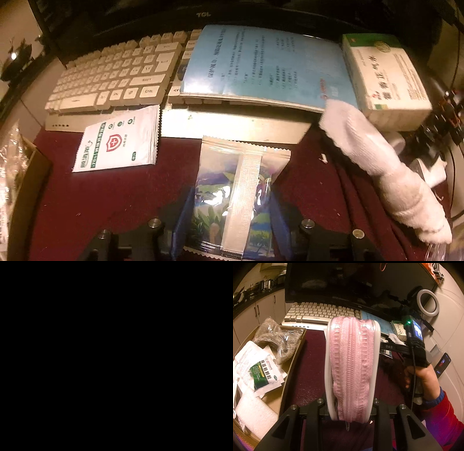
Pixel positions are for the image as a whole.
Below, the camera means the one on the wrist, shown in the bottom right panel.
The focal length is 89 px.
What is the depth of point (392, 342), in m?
0.353
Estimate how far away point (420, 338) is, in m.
0.160
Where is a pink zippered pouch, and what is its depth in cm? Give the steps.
Location: (351, 357)
Opposite edges: (324, 367), (377, 371)
Size in the image = sqrt((377 - 324)^2 + (371 - 367)^2) = 53 px
Physical size: about 3.5 cm
Depth = focal length * physical size / size in the image = 89 * 3.5 / 53 = 5.9 cm
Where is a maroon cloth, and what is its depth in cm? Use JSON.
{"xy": [311, 367], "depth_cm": 18.9}
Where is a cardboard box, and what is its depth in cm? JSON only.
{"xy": [296, 352], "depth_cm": 16.0}
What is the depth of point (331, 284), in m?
0.260
